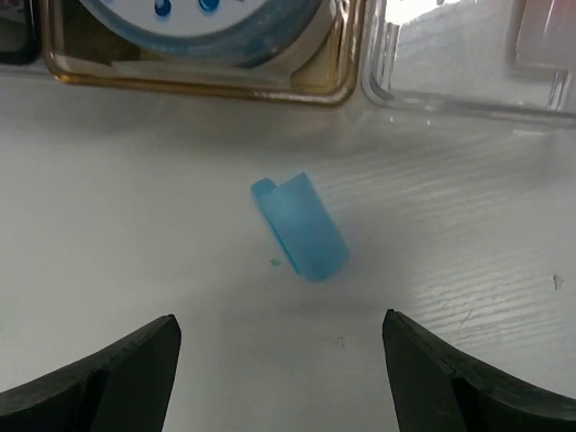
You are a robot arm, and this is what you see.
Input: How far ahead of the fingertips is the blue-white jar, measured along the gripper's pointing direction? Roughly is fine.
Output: 20 millimetres.
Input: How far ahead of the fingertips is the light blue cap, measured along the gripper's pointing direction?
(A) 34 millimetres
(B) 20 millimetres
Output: A
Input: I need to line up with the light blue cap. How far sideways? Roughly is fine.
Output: Right 7 millimetres.
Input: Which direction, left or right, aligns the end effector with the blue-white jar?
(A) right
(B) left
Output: B
